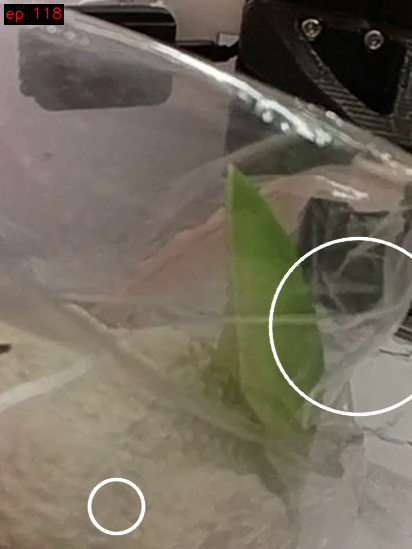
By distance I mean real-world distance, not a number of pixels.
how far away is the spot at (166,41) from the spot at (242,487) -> Just about 14.0 cm.
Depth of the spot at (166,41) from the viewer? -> Somewhere near 16.0 cm.
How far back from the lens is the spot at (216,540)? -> Estimated at 11.9 cm.
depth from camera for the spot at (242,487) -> It's about 13.1 cm away.
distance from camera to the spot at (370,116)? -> I'd estimate 11.6 cm.
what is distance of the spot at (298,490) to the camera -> Its depth is about 14.0 cm.
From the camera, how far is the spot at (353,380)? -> Maybe 25.3 cm.
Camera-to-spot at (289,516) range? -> That's 13.4 cm.
